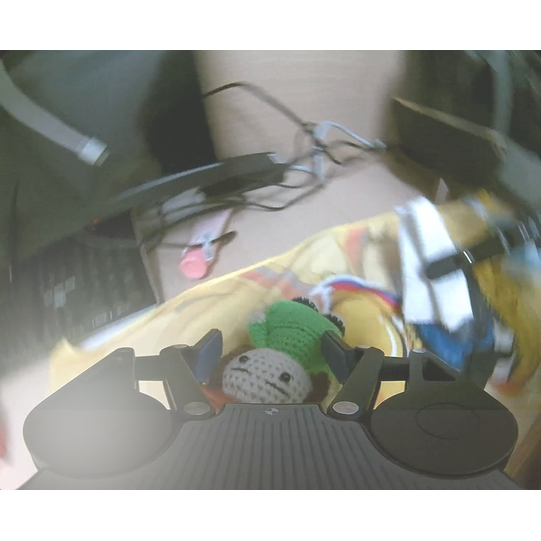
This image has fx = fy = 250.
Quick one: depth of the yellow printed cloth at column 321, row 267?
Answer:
Around 24.9 centimetres
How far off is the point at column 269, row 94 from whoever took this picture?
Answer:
Around 31.2 centimetres
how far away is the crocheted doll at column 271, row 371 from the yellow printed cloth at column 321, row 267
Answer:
Around 15.0 centimetres
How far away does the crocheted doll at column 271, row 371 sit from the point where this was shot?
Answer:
Around 11.8 centimetres
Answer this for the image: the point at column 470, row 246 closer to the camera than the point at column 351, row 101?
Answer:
Yes
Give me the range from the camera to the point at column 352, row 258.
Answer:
Around 25.5 centimetres
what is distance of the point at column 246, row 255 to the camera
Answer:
Around 27.4 centimetres
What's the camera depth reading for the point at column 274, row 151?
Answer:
Around 38.4 centimetres
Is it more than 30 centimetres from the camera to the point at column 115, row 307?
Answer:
No
